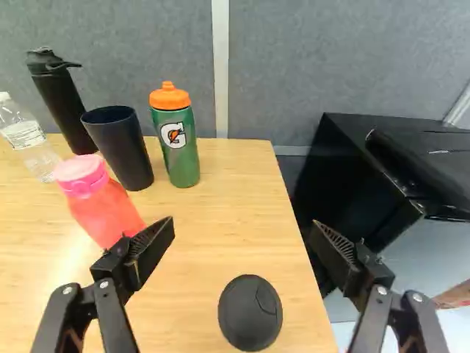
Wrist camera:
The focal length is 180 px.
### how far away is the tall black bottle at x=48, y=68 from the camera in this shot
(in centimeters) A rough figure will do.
Depth: 35 cm.

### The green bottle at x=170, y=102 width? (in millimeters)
The green bottle at x=170, y=102: about 72 mm.

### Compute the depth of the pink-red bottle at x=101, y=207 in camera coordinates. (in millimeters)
226 mm, roughly.

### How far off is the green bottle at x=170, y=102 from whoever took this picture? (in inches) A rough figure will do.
Somewhere near 12 in.

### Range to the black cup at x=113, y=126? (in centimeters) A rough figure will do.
The camera is 31 cm from the black cup at x=113, y=126.

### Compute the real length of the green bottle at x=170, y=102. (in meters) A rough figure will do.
Probably 0.23 m.

